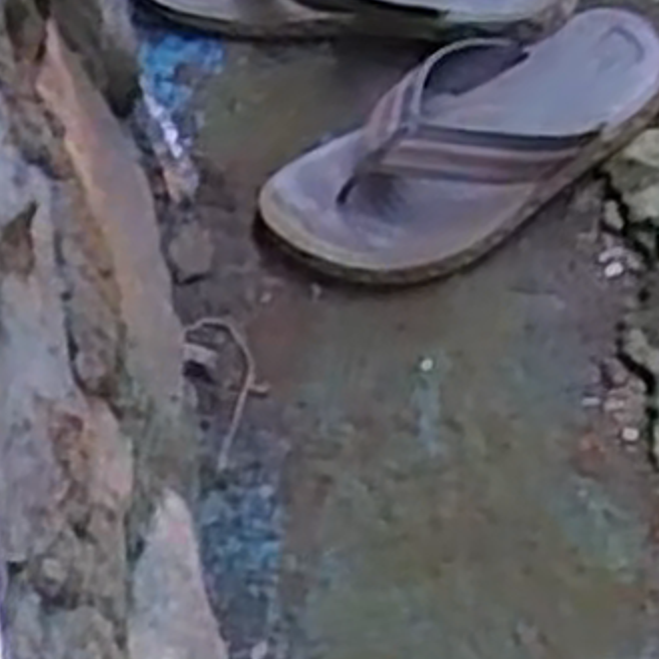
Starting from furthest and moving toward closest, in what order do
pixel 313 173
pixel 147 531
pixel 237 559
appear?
pixel 313 173 → pixel 237 559 → pixel 147 531

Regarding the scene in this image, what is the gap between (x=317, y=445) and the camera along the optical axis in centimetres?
90.8

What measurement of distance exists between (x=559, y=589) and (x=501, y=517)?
0.168 ft

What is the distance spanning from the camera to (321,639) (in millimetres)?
851

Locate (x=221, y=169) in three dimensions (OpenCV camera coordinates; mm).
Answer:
(-69, -102, 1010)

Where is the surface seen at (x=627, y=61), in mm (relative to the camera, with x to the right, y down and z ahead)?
(193, -173, 1026)

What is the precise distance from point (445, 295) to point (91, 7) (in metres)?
0.277

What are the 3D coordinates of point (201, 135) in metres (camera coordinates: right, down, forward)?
(-0.082, -0.125, 1.021)

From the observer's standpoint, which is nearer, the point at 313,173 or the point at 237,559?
the point at 237,559

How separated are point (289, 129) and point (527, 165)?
0.158m

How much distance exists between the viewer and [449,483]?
90.1cm

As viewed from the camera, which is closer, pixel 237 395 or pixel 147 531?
pixel 147 531

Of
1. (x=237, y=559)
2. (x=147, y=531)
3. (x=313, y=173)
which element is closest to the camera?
(x=147, y=531)

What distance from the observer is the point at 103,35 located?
96.8 centimetres

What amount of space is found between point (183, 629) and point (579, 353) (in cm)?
38.5

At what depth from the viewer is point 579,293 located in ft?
3.228

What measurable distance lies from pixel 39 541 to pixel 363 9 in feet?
2.097

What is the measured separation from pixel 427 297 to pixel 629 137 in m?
0.182

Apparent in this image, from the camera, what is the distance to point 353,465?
902mm

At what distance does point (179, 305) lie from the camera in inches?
37.07

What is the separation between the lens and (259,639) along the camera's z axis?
2.799 ft

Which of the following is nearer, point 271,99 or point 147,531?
point 147,531

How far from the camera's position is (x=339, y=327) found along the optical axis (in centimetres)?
95.4
